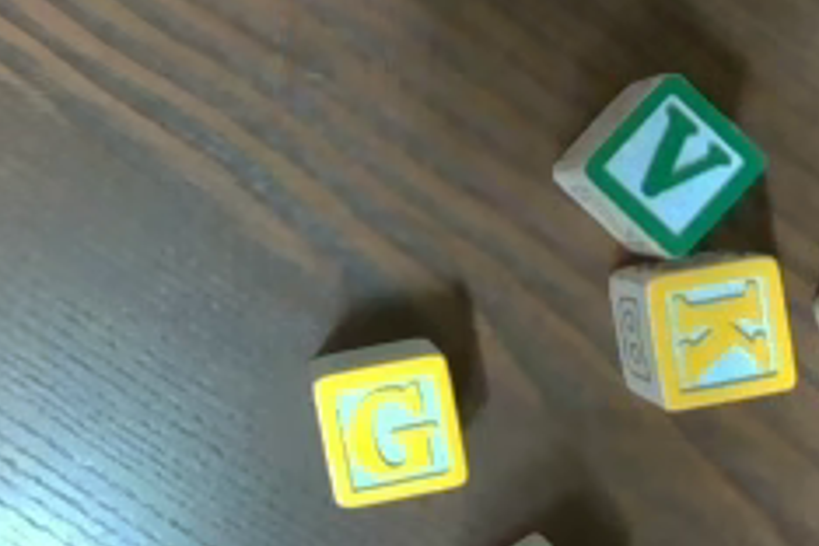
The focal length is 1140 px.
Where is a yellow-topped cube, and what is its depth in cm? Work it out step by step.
Location: (386, 400)
Opposite edges: (374, 347), (404, 498)
Size in pixels = √((404 - 374)² + (498 - 347)²) = 154 px
Real size ≈ 3.4 cm
Distance = focal length · real size / size in pixels = 1140 · 3.4 / 154 = 25.2 cm
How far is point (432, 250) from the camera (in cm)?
28.0
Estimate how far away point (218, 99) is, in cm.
27.8
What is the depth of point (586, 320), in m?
0.281
